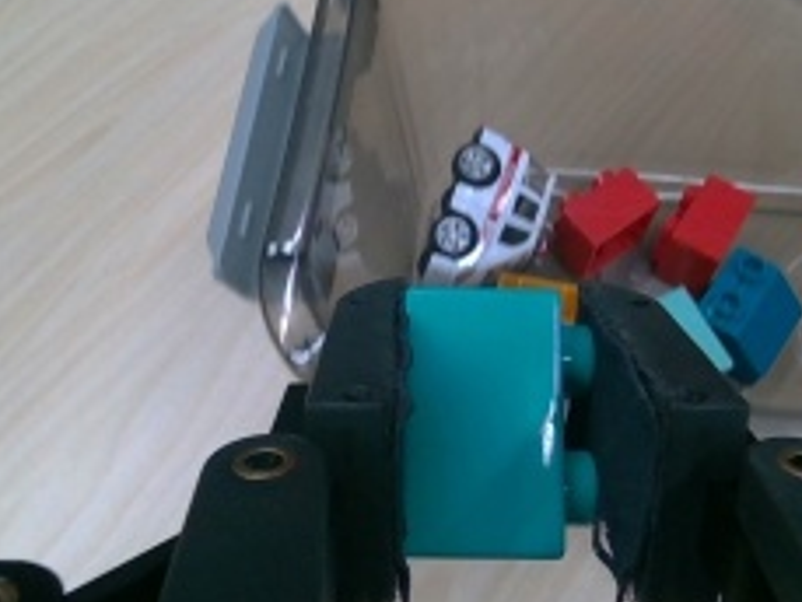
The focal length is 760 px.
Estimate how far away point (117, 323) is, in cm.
31.0
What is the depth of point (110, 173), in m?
0.34
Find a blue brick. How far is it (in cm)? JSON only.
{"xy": [754, 309], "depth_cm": 25.9}
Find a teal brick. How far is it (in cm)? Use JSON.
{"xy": [481, 421], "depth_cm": 8.7}
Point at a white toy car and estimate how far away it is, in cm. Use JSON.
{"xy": [488, 204], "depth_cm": 26.9}
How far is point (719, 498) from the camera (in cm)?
7.5
